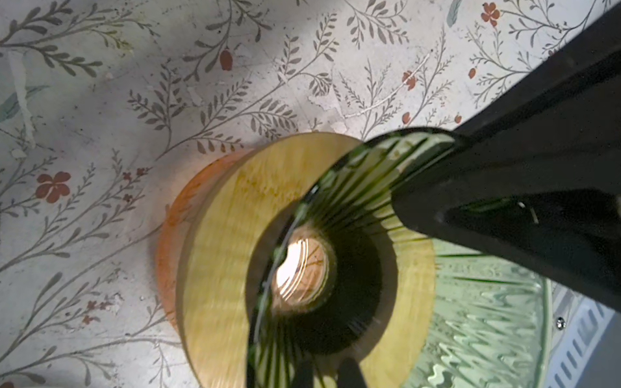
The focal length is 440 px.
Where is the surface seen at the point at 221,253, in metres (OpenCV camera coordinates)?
(-0.028, 0.017, 0.143)

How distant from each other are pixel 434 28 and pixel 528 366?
223 millimetres

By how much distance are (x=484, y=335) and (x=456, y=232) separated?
0.167 ft

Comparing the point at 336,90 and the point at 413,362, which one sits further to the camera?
the point at 336,90

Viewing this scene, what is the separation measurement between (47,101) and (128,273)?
8.5 centimetres

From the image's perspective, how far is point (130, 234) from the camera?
0.733 feet

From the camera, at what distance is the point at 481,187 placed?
11.1cm

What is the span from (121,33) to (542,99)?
0.197 metres

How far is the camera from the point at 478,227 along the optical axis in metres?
0.128

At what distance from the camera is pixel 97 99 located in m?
0.213

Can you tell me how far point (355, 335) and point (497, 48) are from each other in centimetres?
25.9

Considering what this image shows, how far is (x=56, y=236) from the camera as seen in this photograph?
0.210 meters

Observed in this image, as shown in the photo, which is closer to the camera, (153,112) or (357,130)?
(153,112)

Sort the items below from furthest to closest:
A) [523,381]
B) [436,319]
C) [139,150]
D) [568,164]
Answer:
1. [139,150]
2. [436,319]
3. [523,381]
4. [568,164]

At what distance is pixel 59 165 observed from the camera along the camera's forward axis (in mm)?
208

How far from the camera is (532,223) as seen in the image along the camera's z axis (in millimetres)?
126

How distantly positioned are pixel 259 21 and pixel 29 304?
0.173 metres

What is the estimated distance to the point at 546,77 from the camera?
10.4 centimetres

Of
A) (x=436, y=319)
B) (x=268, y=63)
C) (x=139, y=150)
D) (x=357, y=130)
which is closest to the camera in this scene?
(x=436, y=319)

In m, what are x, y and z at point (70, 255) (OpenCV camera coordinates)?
(-0.111, 0.025, 0.213)

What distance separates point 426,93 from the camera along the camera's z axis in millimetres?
300

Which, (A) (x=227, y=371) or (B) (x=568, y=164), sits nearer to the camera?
(B) (x=568, y=164)

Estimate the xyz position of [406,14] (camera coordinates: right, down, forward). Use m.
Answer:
(0.068, -0.117, 0.291)
